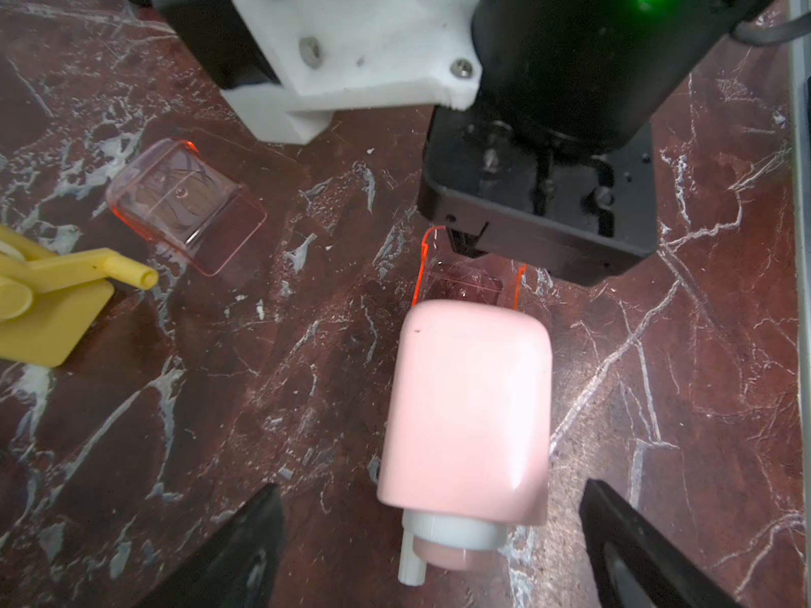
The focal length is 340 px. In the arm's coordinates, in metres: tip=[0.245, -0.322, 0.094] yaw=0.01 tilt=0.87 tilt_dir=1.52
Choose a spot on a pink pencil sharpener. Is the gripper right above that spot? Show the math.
Pink pencil sharpener: at (468, 410)
Where the gripper would land: (433, 492)
Error right in the picture ≈ 0.011 m
Error up in the picture ≈ 0.022 m
Picture right, in the arm's axes = (cos(yaw), sin(yaw)) = (cos(0.01), sin(0.01)) = (1.000, 0.010)
Picture up, in the arm's axes = (-sin(yaw), cos(yaw)) = (-0.010, 1.000)
Move = error right × picture right + error up × picture up = 0.011 × (1.000, 0.010) + 0.022 × (-0.010, 1.000) = (0.011, 0.022) m
New position = tip + move = (0.245, -0.322) + (0.011, 0.022) = (0.256, -0.300) m
Distance to move = √(0.011² + 0.022²) = 0.025 m
Lined up (within 0.02 m)? 0.025 ≥ 0.02, so no
